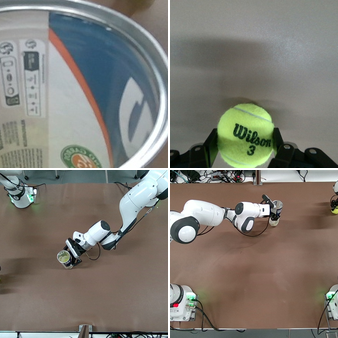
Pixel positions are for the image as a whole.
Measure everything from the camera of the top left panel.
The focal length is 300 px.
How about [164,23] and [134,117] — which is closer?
[134,117]

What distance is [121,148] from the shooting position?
145mm

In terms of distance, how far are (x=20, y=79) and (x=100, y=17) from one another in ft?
0.167

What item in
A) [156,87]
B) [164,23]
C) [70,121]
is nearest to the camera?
[156,87]

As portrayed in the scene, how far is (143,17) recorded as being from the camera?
49.6cm

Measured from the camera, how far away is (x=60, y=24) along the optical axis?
14.0cm

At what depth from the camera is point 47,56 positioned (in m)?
0.147

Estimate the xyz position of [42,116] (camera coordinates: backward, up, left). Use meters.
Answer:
(-0.161, -0.018, 0.023)

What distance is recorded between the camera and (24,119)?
161mm

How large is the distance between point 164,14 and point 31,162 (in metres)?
0.407

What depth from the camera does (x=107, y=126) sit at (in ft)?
0.495

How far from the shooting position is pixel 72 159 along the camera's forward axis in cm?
17.3

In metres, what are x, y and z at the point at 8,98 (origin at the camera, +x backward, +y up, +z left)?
(-0.153, -0.007, 0.040)

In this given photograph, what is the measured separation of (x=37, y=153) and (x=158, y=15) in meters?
0.397

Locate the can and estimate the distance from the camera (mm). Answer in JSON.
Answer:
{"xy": [24, 137], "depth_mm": 167}

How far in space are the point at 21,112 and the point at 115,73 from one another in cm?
5.6

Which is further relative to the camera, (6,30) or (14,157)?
(14,157)

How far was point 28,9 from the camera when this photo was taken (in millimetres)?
138
